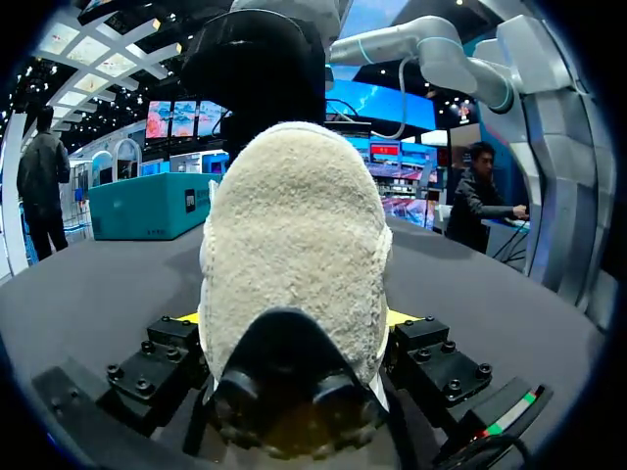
nearest to cam (pixel (220, 221)|pixel (415, 121)) - Pixel (220, 221).
camera depth of pixel (436, 297) - 17.8 centimetres.
Euclidean pixel (220, 221)–pixel (331, 239) - 3.6 centimetres.
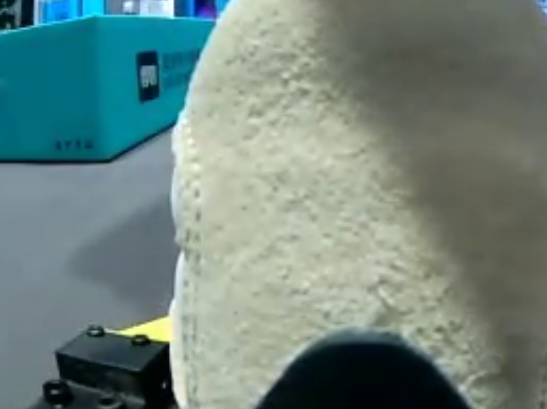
nearest to cam (pixel (289, 157)|pixel (151, 219)) - Pixel (289, 157).
camera depth of pixel (109, 242) - 25.9 centimetres.
Euclidean pixel (289, 157)–pixel (109, 242) - 22.6 centimetres.
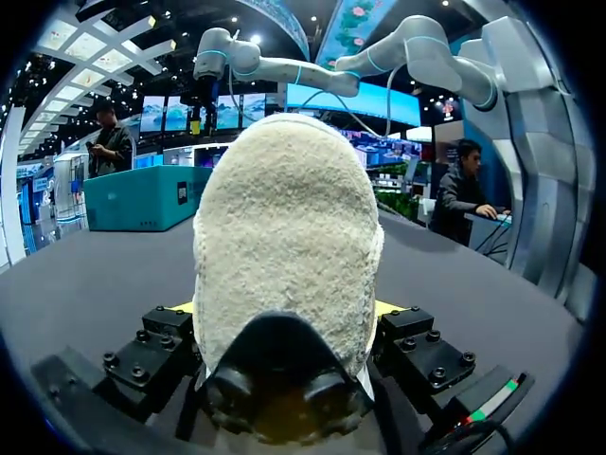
nearest to cam (pixel (391, 247)|pixel (216, 72)) - Pixel (391, 247).
camera depth of pixel (438, 257) - 25.3 centimetres.
Euclidean pixel (216, 72)–pixel (170, 193) - 38.7 centimetres.
